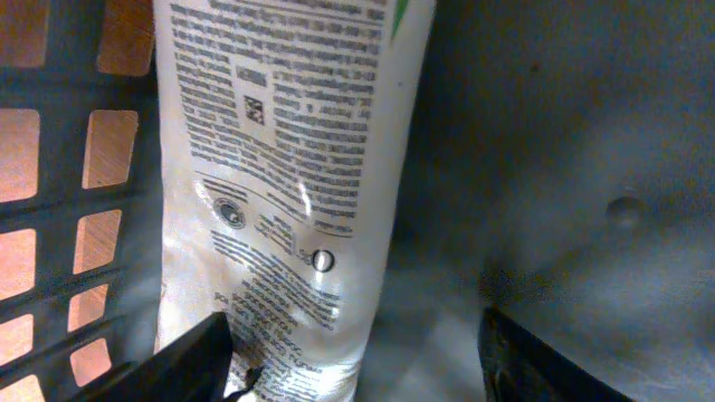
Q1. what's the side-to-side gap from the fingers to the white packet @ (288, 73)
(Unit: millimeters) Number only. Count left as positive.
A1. +10

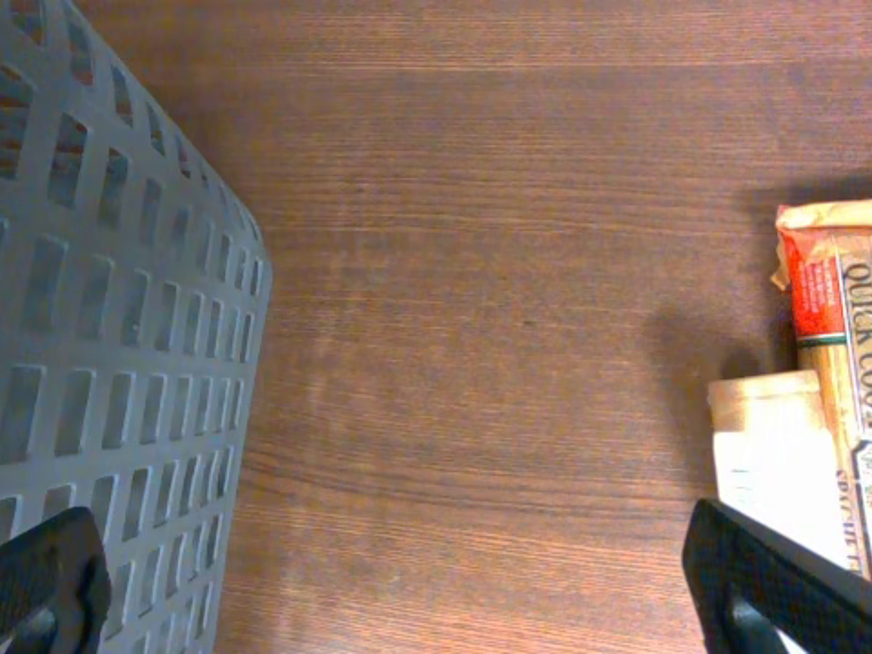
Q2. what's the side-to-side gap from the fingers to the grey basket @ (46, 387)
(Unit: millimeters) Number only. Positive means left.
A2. +103

